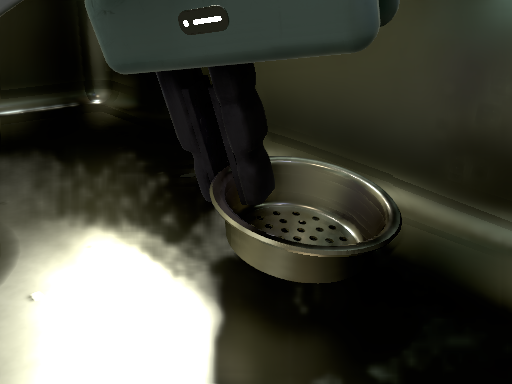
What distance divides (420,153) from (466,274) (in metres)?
0.079

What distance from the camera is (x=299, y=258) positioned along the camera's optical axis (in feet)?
0.572

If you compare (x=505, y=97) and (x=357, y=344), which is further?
(x=505, y=97)

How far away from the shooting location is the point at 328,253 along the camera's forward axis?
166 mm

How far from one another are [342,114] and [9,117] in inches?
12.33

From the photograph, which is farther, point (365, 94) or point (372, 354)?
point (365, 94)

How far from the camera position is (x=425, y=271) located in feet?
0.711

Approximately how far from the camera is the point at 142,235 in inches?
9.45

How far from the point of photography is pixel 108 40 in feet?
0.577

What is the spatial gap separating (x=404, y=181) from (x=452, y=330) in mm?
117

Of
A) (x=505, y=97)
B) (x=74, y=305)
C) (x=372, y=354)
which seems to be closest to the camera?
(x=372, y=354)

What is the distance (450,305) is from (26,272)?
17.8 centimetres

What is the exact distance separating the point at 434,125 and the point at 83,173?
0.218 metres

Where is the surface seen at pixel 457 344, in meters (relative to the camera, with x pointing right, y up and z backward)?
(0.072, -0.055, -0.172)

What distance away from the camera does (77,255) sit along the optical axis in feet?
0.723

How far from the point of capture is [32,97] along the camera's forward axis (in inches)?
18.42

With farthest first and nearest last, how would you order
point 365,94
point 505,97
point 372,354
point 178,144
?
point 178,144
point 365,94
point 505,97
point 372,354

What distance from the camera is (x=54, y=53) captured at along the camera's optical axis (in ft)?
1.544

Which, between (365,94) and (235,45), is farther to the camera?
(365,94)

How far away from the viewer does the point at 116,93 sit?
50.1cm

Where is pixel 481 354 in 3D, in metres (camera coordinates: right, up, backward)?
(0.079, -0.057, -0.168)

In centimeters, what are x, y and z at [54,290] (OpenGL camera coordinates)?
(-8.2, -4.0, -19.5)

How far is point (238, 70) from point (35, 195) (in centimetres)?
16.6
